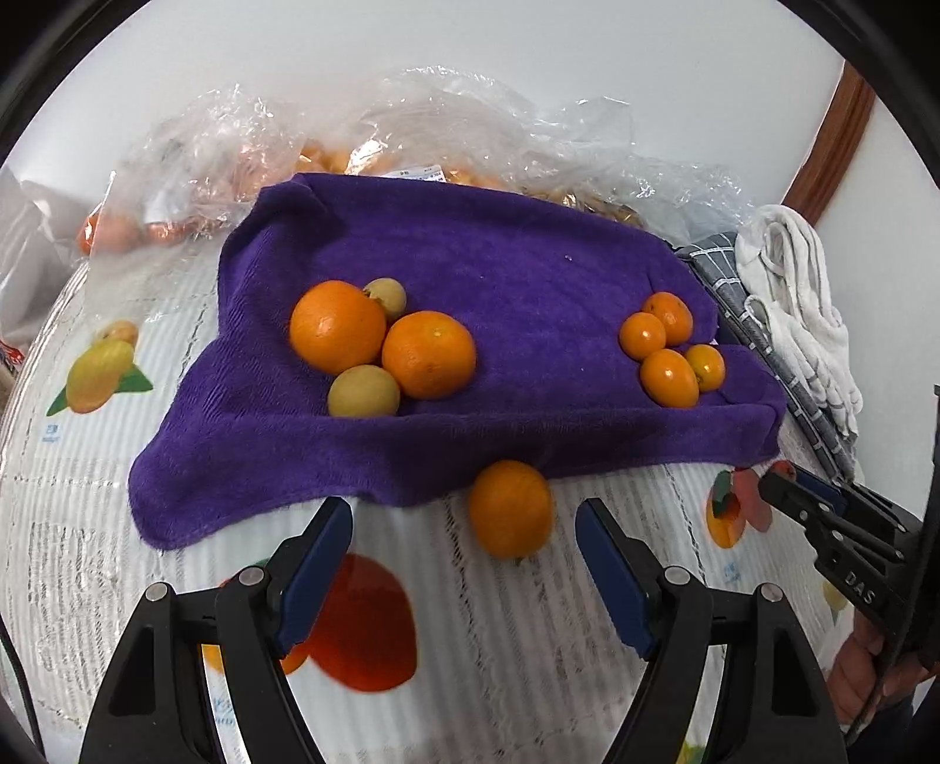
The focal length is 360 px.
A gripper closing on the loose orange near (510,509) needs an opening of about 30 mm.
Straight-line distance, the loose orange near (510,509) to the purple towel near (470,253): 187 mm.
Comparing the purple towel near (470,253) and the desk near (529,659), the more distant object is the purple towel.
